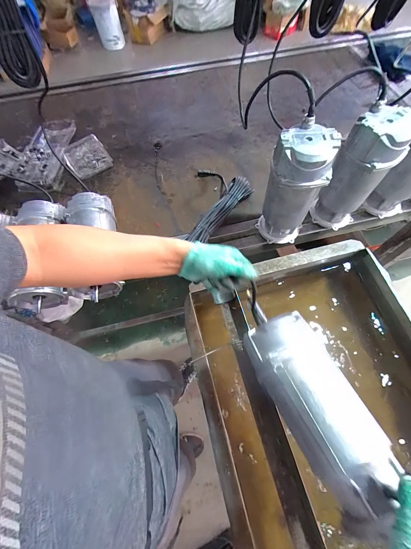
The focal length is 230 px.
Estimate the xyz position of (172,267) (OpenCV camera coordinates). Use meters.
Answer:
(-0.056, -0.012, 0.409)

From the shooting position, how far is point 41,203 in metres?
0.702

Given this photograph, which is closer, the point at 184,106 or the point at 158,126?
the point at 158,126

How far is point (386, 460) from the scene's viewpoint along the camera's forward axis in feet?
1.029

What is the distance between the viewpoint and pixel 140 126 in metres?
1.001

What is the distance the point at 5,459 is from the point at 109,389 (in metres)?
0.162

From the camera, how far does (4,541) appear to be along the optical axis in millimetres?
155

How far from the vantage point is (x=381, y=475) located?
0.982ft

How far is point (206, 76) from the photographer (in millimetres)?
1123

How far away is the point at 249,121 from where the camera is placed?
1.014 m

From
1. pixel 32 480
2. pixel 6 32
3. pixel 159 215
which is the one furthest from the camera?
pixel 159 215

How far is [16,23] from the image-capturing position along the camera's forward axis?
477 millimetres

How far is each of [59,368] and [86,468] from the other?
115 mm

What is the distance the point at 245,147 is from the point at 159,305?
1.081 metres

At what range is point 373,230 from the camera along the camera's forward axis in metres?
1.734

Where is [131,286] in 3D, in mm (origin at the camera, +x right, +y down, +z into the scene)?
(-497, 80, 1574)

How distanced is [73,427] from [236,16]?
85.2cm

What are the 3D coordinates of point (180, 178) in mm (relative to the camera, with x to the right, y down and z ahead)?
(-94, -367, 898)

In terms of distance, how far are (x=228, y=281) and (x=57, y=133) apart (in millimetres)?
1056

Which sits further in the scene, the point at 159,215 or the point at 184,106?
the point at 184,106

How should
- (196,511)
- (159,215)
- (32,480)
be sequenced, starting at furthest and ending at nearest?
(196,511)
(159,215)
(32,480)

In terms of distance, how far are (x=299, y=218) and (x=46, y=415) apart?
63.6 centimetres

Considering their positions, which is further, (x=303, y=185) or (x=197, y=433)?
(x=197, y=433)
